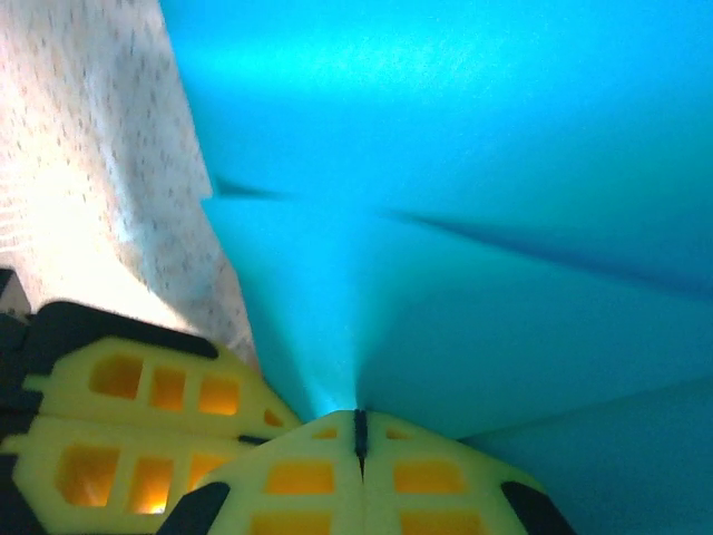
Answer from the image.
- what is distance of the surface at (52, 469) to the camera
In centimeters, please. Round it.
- About 8 centimeters
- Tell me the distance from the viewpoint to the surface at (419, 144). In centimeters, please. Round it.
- About 6 centimeters
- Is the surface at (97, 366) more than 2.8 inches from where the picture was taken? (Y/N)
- Y
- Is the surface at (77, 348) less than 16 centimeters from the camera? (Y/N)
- Y
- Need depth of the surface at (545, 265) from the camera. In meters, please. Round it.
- About 0.06 meters
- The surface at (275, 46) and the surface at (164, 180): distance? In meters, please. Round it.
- About 0.06 meters
